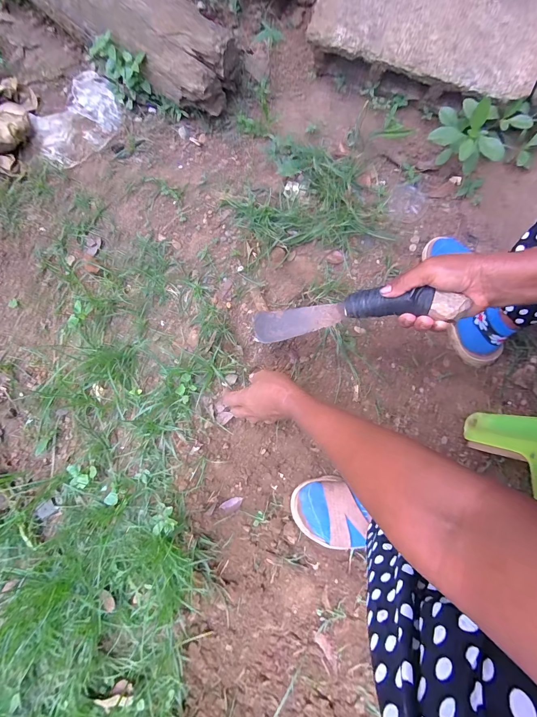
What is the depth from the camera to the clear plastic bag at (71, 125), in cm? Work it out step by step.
Opposite edges: (42, 154), (112, 91)
Actual span across the view ≈ 21.0 cm
Span in the image = √((112 - 42)² + (154 - 91)²) = 94 px
Focal length ≈ 310 px
Depth = focal length · actual span / span in the image = 310 · 21.0 / 94 = 69.3 cm
